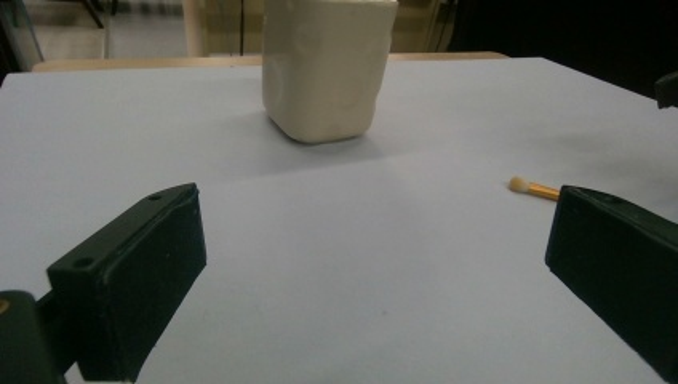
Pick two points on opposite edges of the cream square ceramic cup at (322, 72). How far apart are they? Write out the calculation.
Real size ≈ 9.7 cm
Opposite edges: (263, 72), (384, 72)
Size in pixels = 384 - 263 = 121 px
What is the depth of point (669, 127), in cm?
44.3
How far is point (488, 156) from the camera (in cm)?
32.0
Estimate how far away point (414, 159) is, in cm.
29.7
